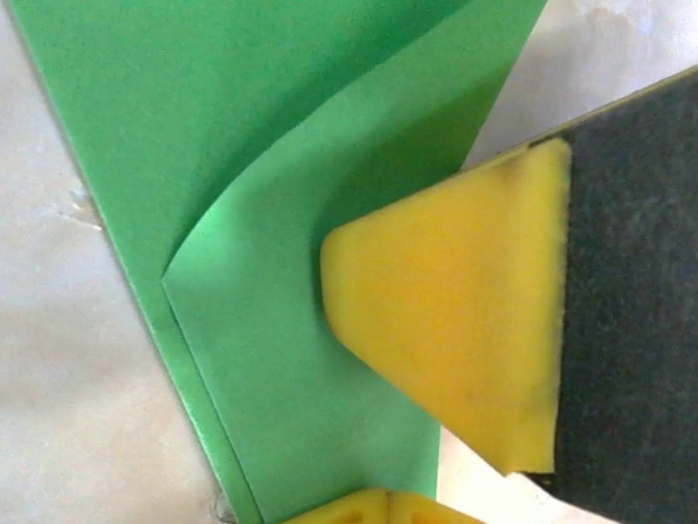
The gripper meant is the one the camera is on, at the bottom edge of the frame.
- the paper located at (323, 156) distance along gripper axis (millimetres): 11
